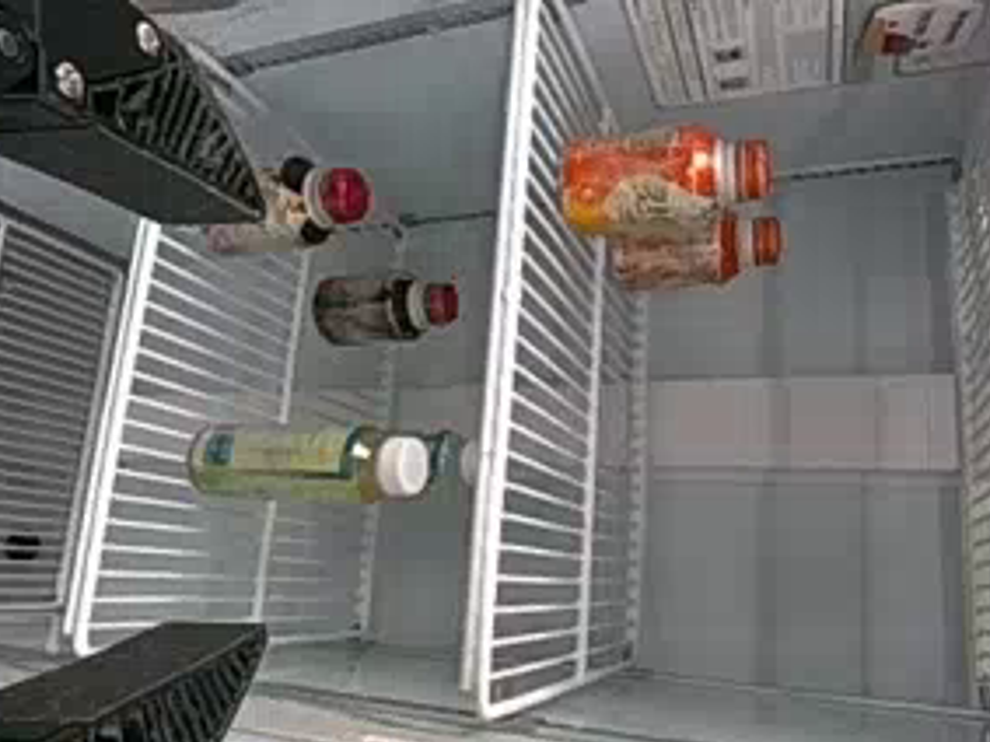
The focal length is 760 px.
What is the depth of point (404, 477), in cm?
51.6
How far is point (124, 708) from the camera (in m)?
0.128
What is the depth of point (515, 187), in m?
0.433
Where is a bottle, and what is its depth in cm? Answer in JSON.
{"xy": [348, 463], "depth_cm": 51.7}
